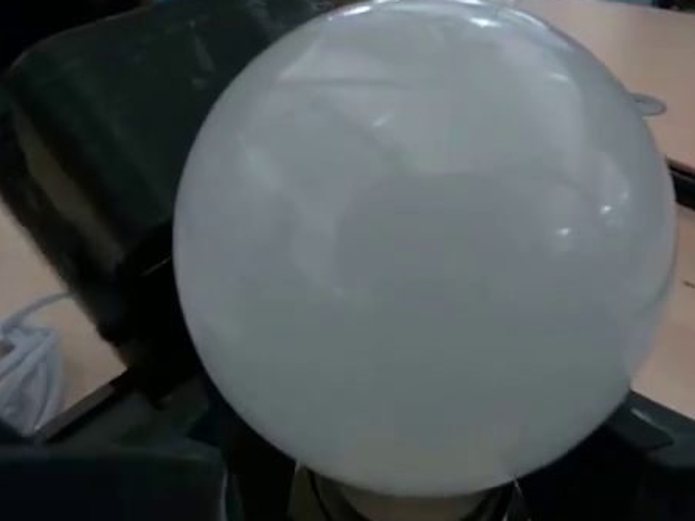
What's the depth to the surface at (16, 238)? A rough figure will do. 34 cm
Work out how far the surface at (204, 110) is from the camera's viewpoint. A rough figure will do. 8 cm
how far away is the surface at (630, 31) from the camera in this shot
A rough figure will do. 94 cm
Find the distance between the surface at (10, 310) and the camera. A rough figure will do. 28 cm
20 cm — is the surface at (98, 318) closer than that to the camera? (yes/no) yes
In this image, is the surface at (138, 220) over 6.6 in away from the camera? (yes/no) no
